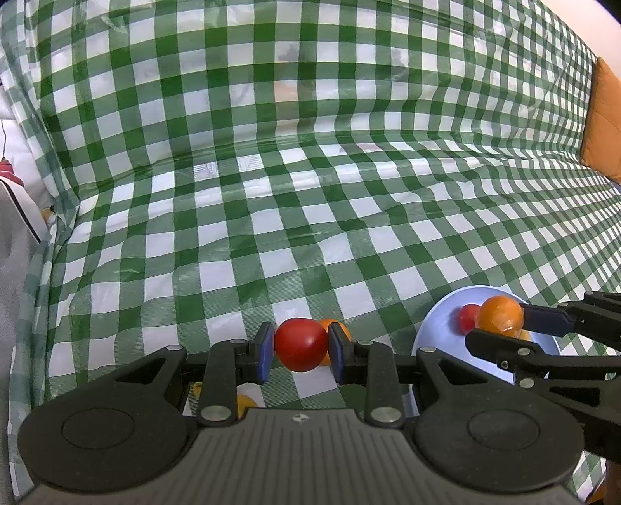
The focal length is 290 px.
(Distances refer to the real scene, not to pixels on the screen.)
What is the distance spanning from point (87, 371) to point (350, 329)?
25.1 cm

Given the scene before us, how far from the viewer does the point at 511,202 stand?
1.271ft

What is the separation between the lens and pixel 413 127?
45.3cm

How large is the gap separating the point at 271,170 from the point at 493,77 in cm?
49.2

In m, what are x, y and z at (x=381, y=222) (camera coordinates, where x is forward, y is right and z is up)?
(0.332, 0.094, 0.043)

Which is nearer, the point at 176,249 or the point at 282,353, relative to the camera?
the point at 282,353

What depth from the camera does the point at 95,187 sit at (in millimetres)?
335

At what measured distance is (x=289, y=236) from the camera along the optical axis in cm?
31.1

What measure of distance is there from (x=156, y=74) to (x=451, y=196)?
17.28 inches

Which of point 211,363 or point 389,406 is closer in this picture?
point 389,406

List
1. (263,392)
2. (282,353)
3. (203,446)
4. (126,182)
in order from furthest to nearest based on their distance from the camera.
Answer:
(126,182) > (263,392) > (282,353) > (203,446)

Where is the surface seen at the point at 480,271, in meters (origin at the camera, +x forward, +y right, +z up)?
(0.300, 0.213, -0.015)

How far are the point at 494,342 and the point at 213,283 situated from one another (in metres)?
0.239

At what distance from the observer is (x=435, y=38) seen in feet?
1.118

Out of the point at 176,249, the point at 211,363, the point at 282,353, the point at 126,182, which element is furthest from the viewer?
the point at 126,182

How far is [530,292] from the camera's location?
291 millimetres

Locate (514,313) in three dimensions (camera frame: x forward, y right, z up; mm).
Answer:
(148, 137, -35)

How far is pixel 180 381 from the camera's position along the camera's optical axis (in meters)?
0.080

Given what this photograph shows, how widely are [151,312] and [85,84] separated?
30.6cm

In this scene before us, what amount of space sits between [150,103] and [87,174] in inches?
5.44

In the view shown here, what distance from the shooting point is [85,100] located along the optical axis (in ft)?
0.825

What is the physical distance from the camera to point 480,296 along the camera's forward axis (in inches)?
10.19

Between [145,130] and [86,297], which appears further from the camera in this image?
[145,130]
